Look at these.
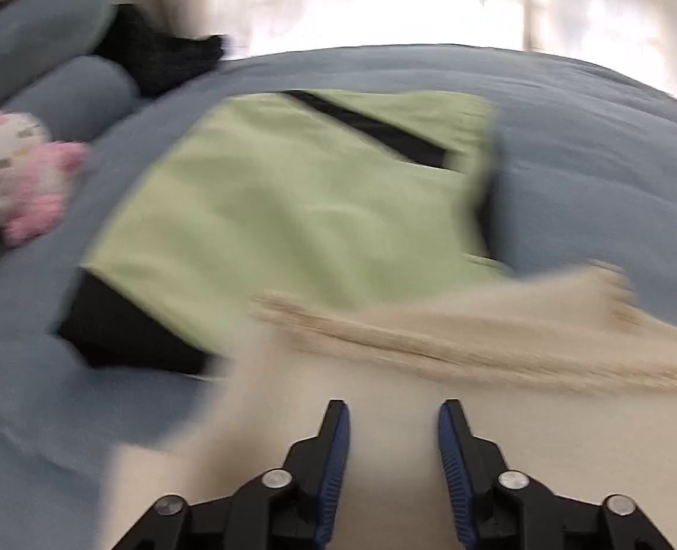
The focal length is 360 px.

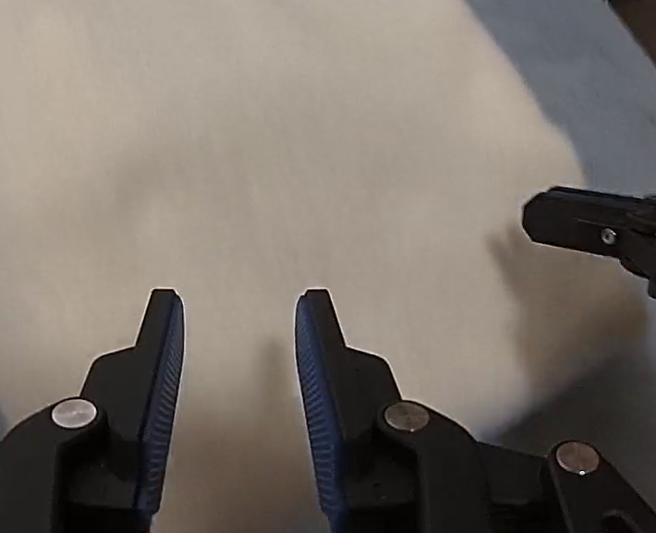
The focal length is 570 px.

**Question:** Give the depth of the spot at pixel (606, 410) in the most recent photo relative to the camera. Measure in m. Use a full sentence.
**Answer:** The distance from the camera to the spot at pixel (606, 410) in the most recent photo comes out to 0.30 m.

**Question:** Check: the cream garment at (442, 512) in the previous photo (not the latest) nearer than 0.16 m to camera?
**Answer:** Yes

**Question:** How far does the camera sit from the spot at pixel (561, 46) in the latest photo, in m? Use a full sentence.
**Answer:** Judging by eye, the spot at pixel (561, 46) in the latest photo is 0.46 m from the camera.

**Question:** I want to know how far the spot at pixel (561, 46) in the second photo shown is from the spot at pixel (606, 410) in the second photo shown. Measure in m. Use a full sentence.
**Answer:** The actual distance between the spot at pixel (561, 46) in the second photo shown and the spot at pixel (606, 410) in the second photo shown is close to 0.33 m.

